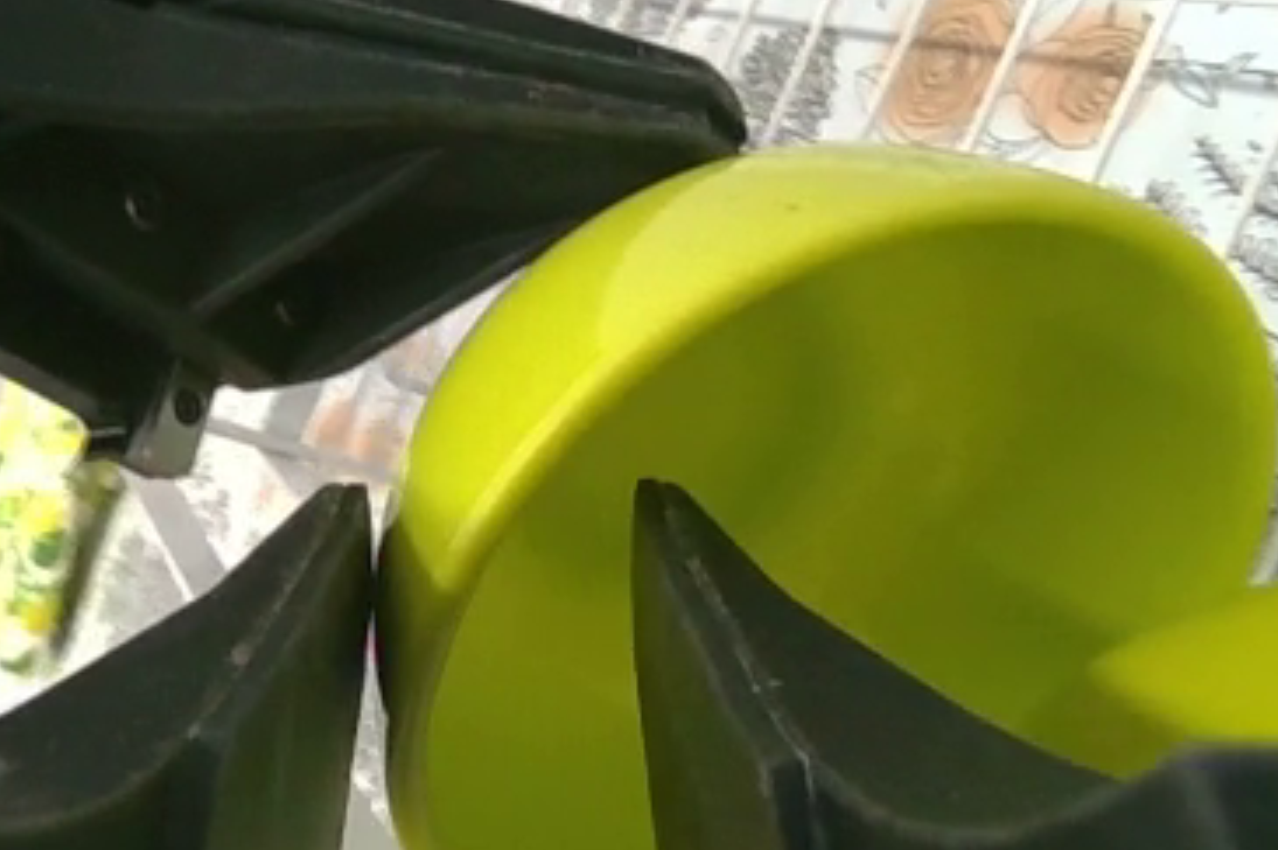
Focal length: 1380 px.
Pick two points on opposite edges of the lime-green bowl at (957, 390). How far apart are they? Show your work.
Physical span ≈ 9.8 cm
Opposite edges: (389, 778), (1167, 223)
Span in the image = sqrt((1167 - 389)^2 + (778 - 223)^2) = 956 px
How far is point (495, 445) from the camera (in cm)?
12.6
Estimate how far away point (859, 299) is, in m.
0.17
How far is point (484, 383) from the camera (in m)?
0.14
